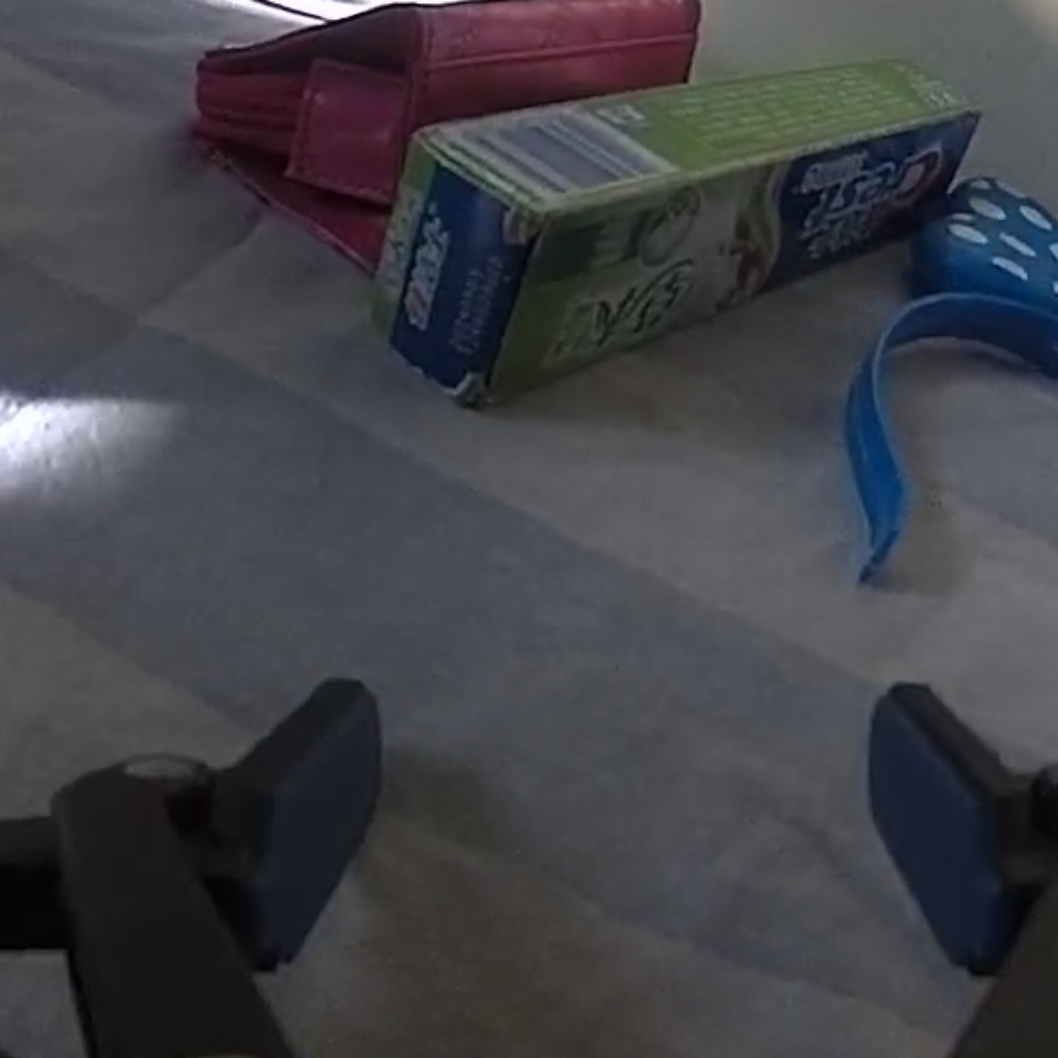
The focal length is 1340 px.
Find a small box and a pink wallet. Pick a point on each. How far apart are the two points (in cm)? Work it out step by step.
Small box: pixel (550, 237), depth ≈ 20.8 cm
Pink wallet: pixel (312, 117), depth ≈ 24.6 cm
Difference in the image plane ≈ 5.5 cm
Depth difference = 24.6 − 20.8 = 3.8 cm
Total distance = √(difference in the image plane² + depth difference²) = √(5.5² + 3.8²) = 6.7 cm
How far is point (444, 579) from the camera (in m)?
0.189
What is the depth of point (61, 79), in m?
0.263
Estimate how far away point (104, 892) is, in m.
0.078
